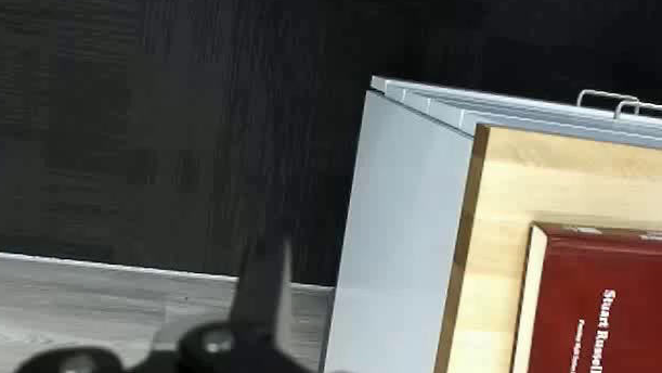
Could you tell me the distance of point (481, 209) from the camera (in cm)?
57.4

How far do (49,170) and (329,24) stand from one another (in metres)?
0.549

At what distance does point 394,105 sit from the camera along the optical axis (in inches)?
40.95

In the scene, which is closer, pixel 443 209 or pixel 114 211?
pixel 443 209

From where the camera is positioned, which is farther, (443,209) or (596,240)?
(443,209)

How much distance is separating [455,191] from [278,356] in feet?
1.771

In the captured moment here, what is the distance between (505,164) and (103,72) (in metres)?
0.965

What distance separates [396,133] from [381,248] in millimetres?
149

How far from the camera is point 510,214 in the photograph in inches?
22.71

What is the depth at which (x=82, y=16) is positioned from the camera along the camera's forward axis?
1.344 m

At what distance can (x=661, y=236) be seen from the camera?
1.862 feet

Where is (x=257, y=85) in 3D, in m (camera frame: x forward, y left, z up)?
(1.397, 0.128, 0.178)

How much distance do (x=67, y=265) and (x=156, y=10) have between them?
47.9 centimetres

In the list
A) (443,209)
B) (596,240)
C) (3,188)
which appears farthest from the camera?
(3,188)

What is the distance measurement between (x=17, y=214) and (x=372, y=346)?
74.2 cm

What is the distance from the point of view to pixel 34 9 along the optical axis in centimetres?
133.5

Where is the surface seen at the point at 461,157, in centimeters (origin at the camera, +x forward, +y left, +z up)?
(63.6, -10.5, 2.3)

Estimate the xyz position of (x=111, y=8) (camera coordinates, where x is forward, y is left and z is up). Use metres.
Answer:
(1.347, 0.368, 0.299)

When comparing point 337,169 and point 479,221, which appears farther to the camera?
point 337,169

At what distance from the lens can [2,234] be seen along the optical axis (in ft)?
4.630

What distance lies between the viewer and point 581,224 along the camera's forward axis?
583mm

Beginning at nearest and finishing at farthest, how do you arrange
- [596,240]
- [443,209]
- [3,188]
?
[596,240]
[443,209]
[3,188]

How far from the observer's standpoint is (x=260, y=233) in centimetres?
145.2
